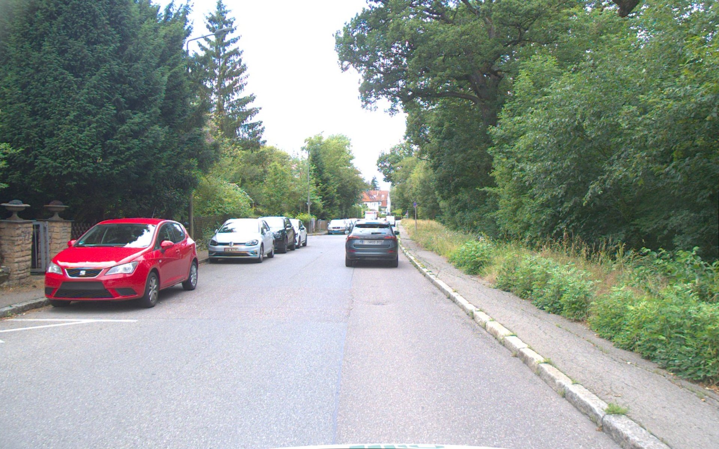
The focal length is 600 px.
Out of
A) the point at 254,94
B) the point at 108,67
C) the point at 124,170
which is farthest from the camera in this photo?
the point at 254,94

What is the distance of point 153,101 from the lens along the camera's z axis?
1452 centimetres

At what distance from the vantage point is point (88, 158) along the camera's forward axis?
43.4 feet

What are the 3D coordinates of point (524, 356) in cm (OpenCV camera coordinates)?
(179, 146, 682)

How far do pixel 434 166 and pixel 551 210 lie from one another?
73.5 feet

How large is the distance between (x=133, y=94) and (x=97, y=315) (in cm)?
650

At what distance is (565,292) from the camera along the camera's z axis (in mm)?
9546

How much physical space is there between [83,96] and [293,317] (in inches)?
290

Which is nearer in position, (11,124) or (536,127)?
(11,124)

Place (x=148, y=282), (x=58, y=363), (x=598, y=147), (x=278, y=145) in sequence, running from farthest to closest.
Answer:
(x=278, y=145) > (x=598, y=147) > (x=148, y=282) > (x=58, y=363)

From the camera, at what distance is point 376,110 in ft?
125

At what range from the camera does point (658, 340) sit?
638 centimetres

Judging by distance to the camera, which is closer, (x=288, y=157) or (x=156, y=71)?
(x=156, y=71)

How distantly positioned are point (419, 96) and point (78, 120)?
24681mm

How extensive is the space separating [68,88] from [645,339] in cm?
1190

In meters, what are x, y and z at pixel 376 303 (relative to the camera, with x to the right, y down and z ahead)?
(0.19, 1.43, 11.01)

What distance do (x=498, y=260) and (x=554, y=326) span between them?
25.1 ft

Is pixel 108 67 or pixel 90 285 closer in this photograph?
pixel 90 285

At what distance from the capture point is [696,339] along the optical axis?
5783 millimetres

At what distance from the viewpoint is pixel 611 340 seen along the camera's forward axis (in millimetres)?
7377

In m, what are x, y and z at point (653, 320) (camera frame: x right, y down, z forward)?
(3.21, 1.06, 6.74)

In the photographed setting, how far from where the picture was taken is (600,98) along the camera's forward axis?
1331cm

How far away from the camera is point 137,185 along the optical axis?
1723cm
